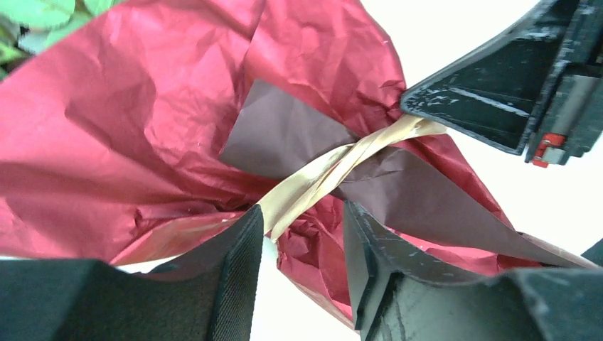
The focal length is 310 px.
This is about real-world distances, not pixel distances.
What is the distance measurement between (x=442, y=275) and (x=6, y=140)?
0.644 ft

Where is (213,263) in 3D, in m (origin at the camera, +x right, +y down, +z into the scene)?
(-0.023, 0.023, 0.076)

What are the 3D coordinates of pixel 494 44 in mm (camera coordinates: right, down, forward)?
(98, -66, 159)

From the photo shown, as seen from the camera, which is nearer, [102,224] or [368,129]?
[102,224]

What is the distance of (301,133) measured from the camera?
0.185 metres

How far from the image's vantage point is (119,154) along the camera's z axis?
16.7 cm

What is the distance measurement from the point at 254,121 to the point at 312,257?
0.332 ft

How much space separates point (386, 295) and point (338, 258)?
0.497 ft

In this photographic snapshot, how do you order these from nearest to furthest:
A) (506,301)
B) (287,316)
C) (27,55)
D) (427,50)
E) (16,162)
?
(506,301)
(16,162)
(27,55)
(287,316)
(427,50)

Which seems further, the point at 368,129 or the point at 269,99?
the point at 368,129

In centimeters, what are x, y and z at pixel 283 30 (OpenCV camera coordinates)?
(-1.5, -9.2, 20.0)

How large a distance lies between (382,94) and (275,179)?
9.3 cm

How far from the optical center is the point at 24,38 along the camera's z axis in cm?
17.1

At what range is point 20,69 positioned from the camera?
0.494 feet

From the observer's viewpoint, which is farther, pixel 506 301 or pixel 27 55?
pixel 27 55

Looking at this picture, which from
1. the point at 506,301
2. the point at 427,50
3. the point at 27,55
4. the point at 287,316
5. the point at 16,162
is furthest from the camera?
the point at 427,50

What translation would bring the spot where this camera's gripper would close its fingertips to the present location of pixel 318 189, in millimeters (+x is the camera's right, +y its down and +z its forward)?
(7, -8, 39)

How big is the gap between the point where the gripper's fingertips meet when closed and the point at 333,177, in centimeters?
4.5

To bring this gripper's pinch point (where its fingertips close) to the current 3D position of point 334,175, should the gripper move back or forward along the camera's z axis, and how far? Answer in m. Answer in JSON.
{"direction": "forward", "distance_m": 0.040}

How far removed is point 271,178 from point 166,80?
3.41 inches

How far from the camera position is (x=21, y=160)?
0.150 metres

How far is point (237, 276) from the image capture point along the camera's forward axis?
0.266ft

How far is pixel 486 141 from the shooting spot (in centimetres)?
18.2

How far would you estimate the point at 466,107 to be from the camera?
18.5 centimetres

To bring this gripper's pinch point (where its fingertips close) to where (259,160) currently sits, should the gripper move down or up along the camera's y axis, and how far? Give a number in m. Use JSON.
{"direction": "up", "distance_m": 0.026}

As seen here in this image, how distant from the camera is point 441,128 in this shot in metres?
0.219

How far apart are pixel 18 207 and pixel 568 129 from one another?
10.85 inches
